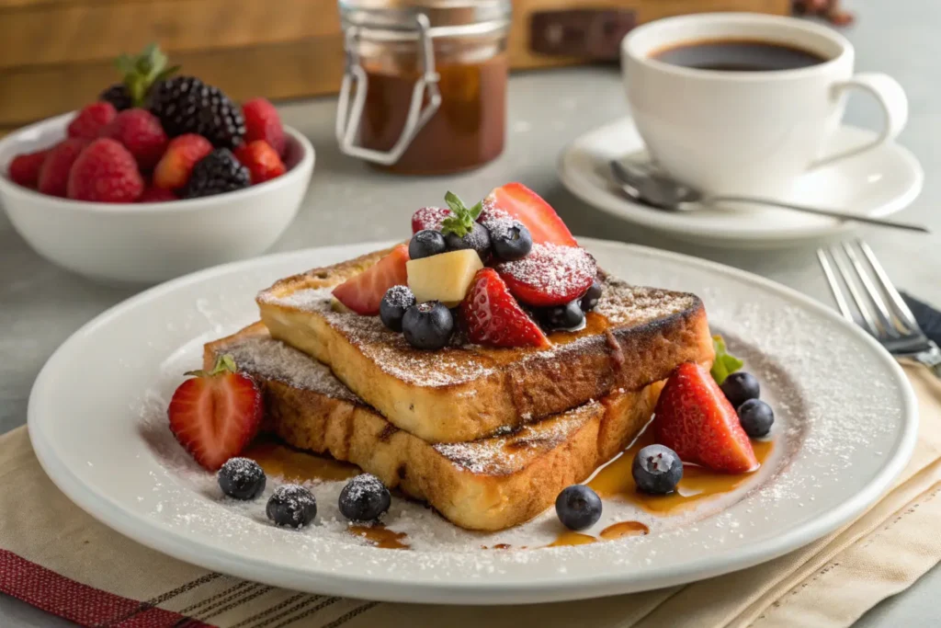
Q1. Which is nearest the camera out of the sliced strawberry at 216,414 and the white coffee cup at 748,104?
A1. the sliced strawberry

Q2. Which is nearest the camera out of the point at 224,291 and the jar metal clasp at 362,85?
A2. the point at 224,291

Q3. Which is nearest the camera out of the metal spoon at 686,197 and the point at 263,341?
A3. the point at 263,341

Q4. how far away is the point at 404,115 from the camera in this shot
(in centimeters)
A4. 68.6 centimeters

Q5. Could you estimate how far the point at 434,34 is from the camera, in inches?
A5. 26.4 inches

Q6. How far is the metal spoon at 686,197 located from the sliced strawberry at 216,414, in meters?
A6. 0.249 meters

